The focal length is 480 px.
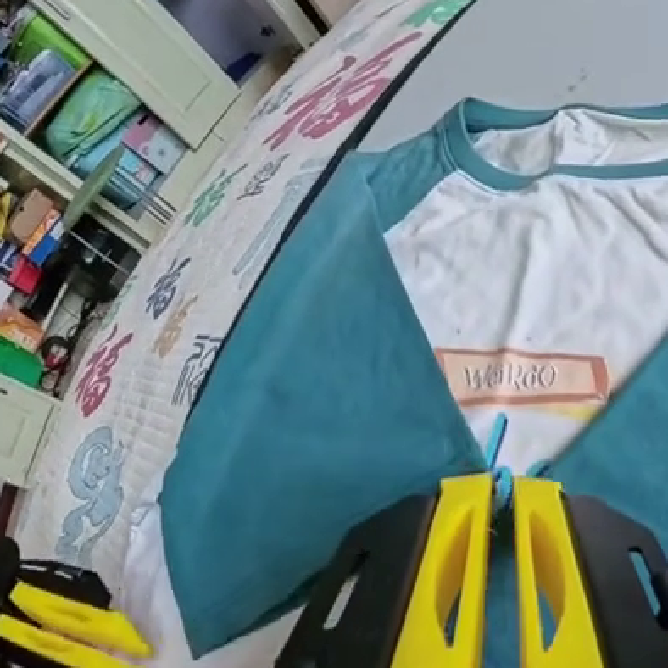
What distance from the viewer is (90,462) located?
563mm

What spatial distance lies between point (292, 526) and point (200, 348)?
0.261 metres

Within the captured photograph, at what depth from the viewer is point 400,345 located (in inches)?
10.86

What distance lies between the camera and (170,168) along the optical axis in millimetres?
2612

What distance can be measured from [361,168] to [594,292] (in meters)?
0.245

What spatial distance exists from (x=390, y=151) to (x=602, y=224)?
232 millimetres

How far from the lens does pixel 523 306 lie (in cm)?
23.9

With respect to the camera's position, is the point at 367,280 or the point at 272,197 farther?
the point at 272,197

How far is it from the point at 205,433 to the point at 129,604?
0.169 metres

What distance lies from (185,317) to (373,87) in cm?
36.1

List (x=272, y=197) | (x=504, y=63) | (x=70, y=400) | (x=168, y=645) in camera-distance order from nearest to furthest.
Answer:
(x=168, y=645)
(x=504, y=63)
(x=272, y=197)
(x=70, y=400)

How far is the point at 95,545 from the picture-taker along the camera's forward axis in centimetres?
46.8

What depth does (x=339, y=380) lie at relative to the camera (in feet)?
0.966

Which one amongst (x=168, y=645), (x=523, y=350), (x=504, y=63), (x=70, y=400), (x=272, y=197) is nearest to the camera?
(x=523, y=350)

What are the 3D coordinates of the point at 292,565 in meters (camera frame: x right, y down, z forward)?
(-0.028, 0.122, 0.244)

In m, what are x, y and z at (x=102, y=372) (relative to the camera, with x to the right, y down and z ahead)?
(-0.329, 0.034, 0.671)

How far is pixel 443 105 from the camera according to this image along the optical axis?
0.429 m

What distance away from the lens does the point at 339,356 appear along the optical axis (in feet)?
1.002

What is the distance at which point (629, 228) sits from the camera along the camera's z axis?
0.736 feet

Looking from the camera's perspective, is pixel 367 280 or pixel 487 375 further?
pixel 367 280

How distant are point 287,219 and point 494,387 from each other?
34.0 centimetres

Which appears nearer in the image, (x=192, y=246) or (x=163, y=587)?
(x=163, y=587)

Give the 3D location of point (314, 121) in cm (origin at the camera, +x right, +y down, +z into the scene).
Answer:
(-4.0, -29.1, 66.2)
